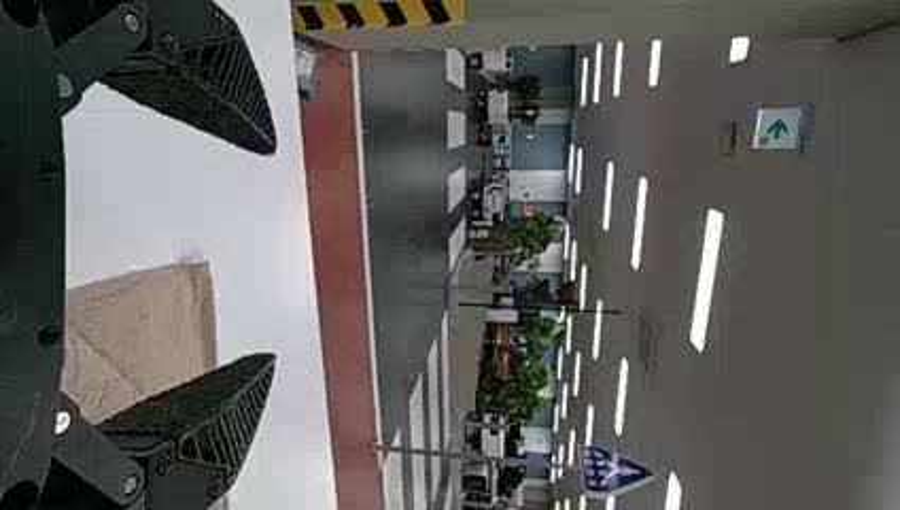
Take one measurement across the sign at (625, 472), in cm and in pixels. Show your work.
Real span ~ 48.8 cm
Edges: (582, 472), (652, 472)
Apparent span = 652 - 582 = 70 px
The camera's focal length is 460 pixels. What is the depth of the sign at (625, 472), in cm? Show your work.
Distance = focal length * real span / apparent span = 460 * 48.8 / 70 = 320.7 cm
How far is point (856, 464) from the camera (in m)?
2.190
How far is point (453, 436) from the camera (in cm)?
734.4
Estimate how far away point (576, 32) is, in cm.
226.7
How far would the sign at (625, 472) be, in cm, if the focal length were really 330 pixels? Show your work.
Distance = focal length * real span / apparent span = 330 * 48.8 / 70 = 230.1 cm
